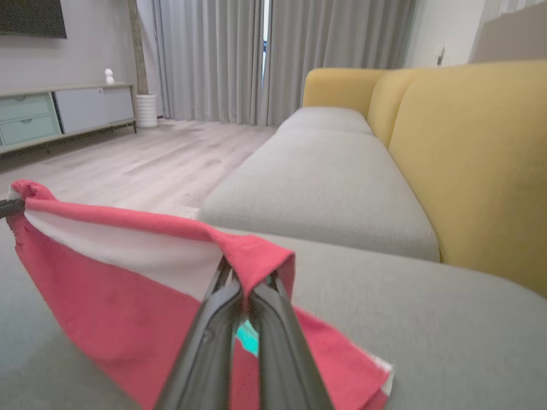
Of the point at column 402, row 159 and the point at column 394, row 58, is the latter farther from the camera? Write 1 for yes and 0 for no.
1
How far does the point at column 523, row 46 lie from the point of view of this shot?
109.3 cm
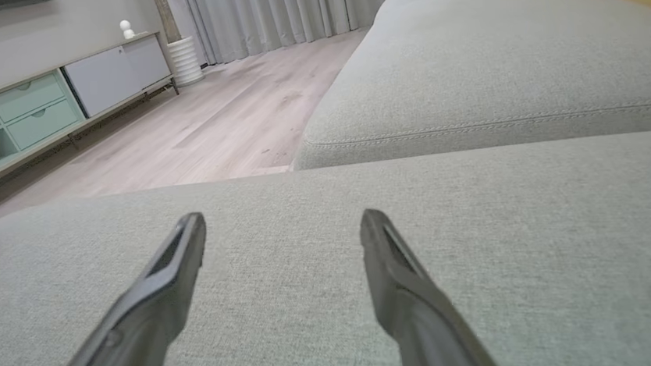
Of the point at column 201, row 47 and the point at column 627, row 359, is the latter farther from the camera? Write 1 for yes and 0 for no.
0
How far does the point at column 200, row 13 lie from the point of view of this shot?
361.3 cm
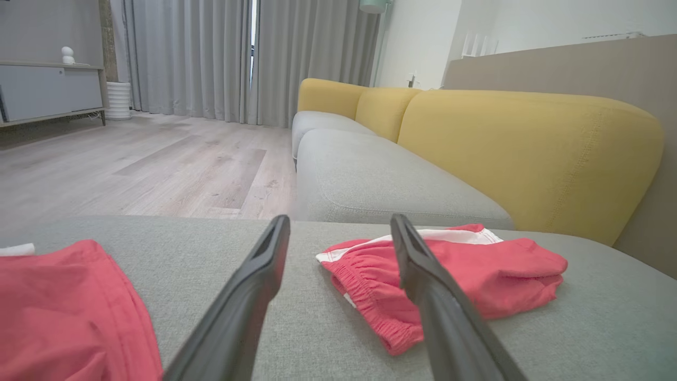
Of the point at column 101, row 125 and the point at column 249, row 127, is the latter farther from the camera? Write 1 for yes and 0 for no.
1
How far does the point at column 180, row 334 lie from the point of view of this shot?
19.4 cm
